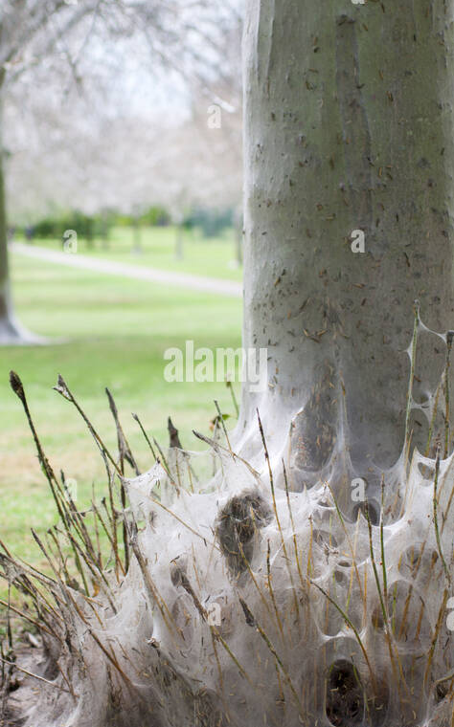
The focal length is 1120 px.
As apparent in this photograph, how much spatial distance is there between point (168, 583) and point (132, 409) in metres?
7.15

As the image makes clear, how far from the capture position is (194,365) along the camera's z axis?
14297 mm

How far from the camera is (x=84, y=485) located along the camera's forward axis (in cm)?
759

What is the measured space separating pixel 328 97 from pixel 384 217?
374 mm

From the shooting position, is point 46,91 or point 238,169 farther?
point 238,169

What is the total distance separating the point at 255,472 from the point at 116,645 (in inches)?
28.4

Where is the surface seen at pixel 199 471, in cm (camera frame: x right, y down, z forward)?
(-9, 37, 387)

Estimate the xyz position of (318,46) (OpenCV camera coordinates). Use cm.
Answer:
(26, -89, 320)

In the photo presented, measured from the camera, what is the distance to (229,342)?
1617 cm

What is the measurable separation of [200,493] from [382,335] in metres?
0.73

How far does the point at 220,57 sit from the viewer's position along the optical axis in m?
15.0

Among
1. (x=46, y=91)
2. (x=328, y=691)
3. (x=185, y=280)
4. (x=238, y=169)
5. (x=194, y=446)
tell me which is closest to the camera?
(x=328, y=691)

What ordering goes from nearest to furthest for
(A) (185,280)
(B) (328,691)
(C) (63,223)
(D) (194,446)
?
(B) (328,691) → (D) (194,446) → (A) (185,280) → (C) (63,223)

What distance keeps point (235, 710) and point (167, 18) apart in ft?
41.5

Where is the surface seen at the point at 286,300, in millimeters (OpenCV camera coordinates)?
(174, -182, 3280)

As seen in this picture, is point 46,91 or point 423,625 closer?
point 423,625

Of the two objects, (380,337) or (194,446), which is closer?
(380,337)

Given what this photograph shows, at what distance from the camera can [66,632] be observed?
3430mm

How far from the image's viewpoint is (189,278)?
127 ft

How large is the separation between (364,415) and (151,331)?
53.0ft

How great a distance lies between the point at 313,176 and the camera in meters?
3.21

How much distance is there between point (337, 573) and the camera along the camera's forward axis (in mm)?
3091

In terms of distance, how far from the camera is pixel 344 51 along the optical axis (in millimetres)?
3180
